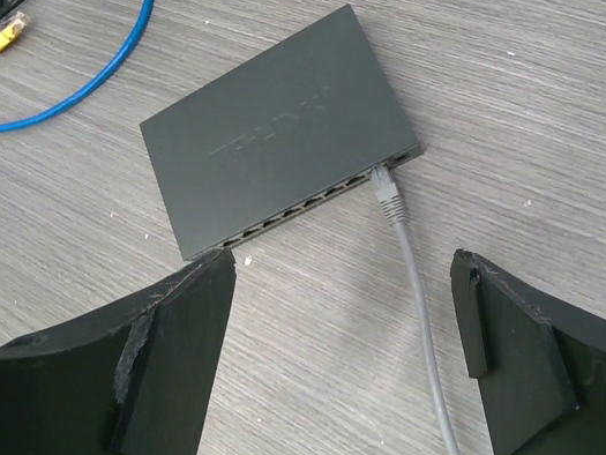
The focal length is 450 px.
Input: whats the distance gripper tips -> the yellow plug
Answer in mm. Reply in plain English.
Output: Distance from the claw tips to the yellow plug is estimated at 380 mm.
